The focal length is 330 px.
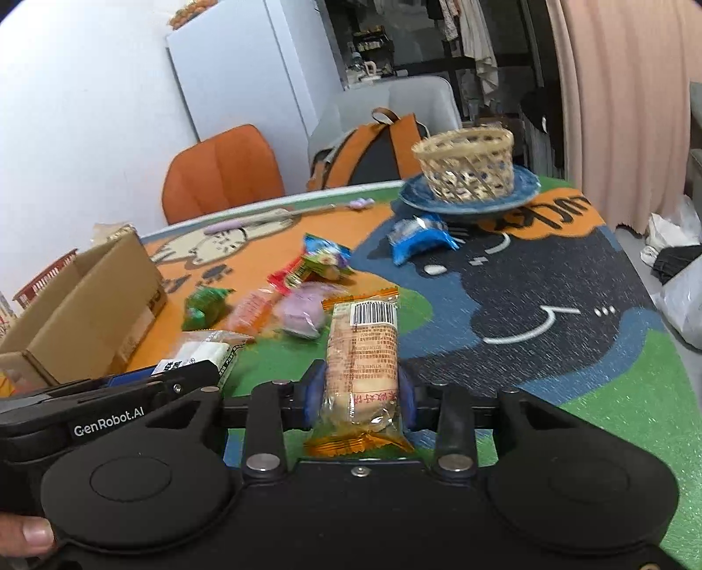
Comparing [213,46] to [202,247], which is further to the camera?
[213,46]

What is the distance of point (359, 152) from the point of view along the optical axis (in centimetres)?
75.1

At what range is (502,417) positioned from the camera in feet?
0.255

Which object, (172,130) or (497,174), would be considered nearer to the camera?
(497,174)

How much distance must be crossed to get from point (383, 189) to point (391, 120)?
380 millimetres

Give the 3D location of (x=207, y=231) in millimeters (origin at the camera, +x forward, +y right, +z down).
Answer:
(525, -266, -101)

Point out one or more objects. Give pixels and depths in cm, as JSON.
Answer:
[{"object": "long biscuit packet", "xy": [362, 347], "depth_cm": 14.5}, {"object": "blue plate", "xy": [522, 193], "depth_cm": 29.3}]

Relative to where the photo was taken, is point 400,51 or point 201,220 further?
point 400,51

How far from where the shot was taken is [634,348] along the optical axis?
0.154 m

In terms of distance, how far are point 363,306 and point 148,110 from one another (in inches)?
51.13

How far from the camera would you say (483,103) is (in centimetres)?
236.4

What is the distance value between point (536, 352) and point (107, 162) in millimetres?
1229

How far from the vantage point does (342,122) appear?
2.821 ft

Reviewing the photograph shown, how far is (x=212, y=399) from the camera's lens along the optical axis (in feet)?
0.276

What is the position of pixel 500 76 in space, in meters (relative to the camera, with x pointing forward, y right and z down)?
(2.341, 1.297, -1.950)

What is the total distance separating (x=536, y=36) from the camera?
1862 mm

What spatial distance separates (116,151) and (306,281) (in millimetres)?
1055

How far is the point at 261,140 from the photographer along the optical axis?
1.026m
